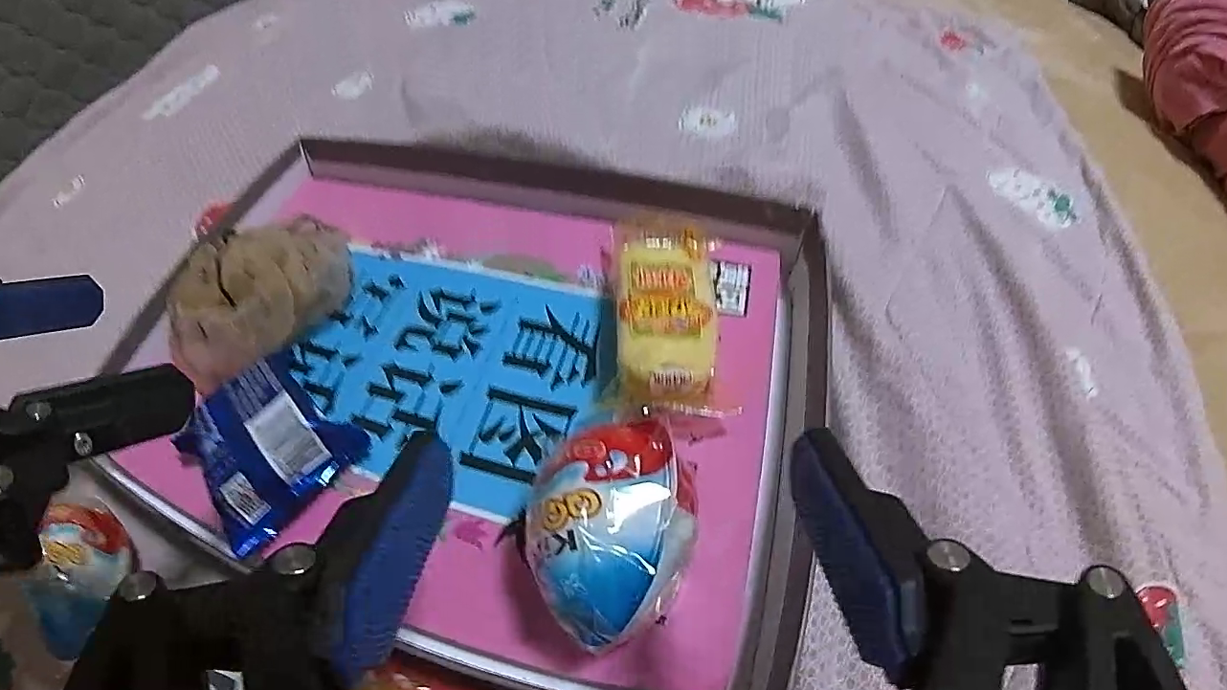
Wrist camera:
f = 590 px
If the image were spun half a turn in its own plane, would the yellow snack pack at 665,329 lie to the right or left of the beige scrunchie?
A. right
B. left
B.
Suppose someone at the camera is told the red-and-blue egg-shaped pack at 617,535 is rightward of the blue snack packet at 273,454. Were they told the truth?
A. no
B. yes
B.
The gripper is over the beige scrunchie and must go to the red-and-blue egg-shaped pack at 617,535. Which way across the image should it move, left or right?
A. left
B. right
B.
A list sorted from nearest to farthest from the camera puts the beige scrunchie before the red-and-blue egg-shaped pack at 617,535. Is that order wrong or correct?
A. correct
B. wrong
B.
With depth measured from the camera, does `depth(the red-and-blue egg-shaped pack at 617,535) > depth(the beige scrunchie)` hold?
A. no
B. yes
A.
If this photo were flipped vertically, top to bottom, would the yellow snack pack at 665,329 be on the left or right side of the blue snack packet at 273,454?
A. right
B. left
A.
